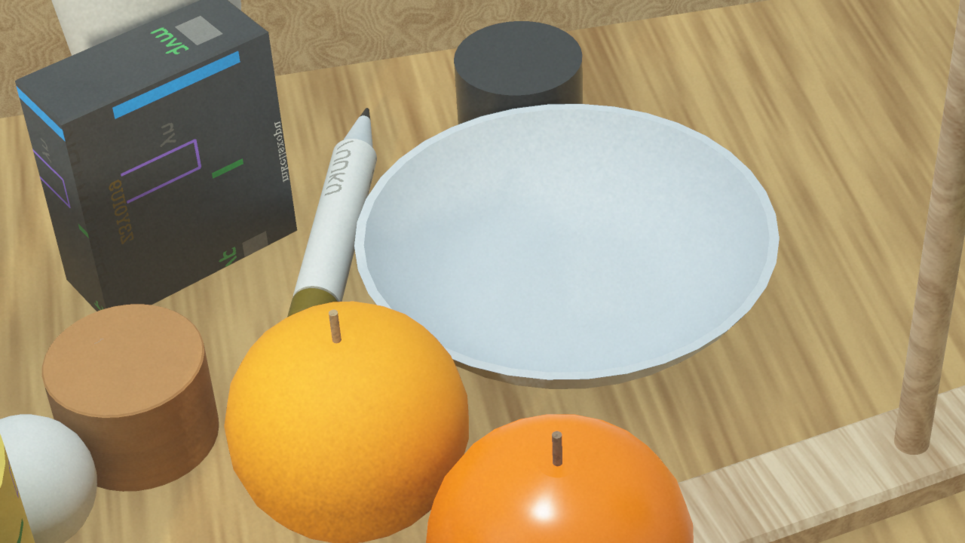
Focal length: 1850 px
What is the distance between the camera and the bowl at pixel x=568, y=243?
61.9 cm

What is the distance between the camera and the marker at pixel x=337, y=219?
61.6 cm

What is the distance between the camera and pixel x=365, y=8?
103.1 cm

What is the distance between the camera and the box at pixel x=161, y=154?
58.0 cm

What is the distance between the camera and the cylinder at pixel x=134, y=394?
53.4 cm

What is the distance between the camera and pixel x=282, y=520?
51.0 cm

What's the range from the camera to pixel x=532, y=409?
56.8 cm

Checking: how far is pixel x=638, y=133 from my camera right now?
62.9 cm

